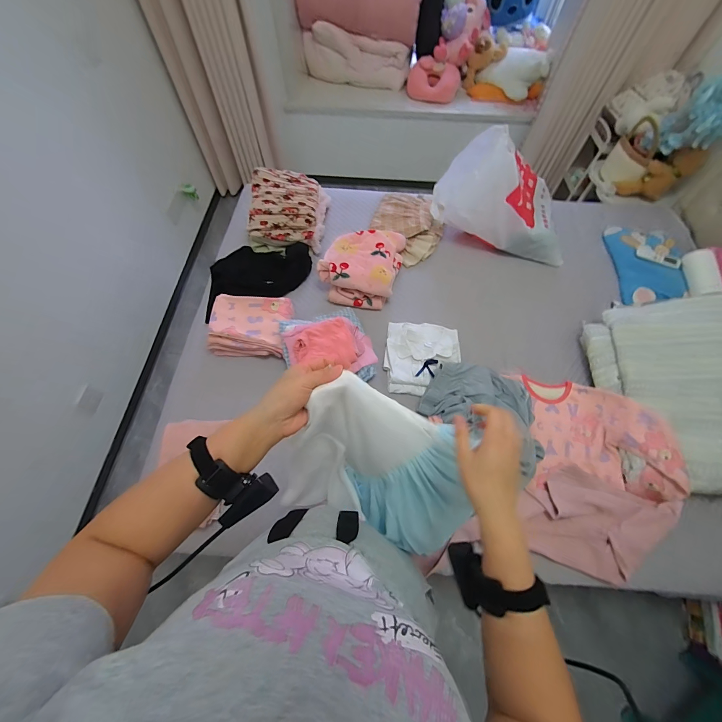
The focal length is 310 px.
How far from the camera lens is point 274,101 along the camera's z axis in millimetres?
1734

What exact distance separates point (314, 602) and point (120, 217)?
1.571m

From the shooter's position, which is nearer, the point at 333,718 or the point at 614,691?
the point at 333,718

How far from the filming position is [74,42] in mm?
1072

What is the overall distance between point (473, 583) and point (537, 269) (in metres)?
1.150

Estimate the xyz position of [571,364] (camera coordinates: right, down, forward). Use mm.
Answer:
(704, 12, 1043)

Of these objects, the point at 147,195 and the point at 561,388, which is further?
the point at 147,195

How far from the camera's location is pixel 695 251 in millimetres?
1154

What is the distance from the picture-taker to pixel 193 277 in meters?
1.838

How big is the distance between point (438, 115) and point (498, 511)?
232.9 cm

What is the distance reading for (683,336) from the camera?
0.865 m

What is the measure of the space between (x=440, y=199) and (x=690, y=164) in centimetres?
110.6

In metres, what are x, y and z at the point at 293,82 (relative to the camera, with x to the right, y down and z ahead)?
(-0.380, -1.573, 1.762)

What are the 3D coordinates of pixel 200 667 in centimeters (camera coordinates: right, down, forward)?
(-9.7, 18.6, 18.9)

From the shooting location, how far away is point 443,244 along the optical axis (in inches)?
48.74

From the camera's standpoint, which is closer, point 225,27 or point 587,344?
point 587,344

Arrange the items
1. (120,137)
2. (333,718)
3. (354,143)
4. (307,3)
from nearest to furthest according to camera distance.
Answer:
(333,718)
(120,137)
(307,3)
(354,143)

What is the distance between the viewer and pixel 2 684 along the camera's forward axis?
0.181 metres

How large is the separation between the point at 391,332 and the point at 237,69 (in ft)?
5.298

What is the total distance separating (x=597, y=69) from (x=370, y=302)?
160.6cm

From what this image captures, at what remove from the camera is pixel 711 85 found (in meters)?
1.118

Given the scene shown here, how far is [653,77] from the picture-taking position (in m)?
1.409

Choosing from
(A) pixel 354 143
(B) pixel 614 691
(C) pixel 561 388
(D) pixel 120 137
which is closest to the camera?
(C) pixel 561 388
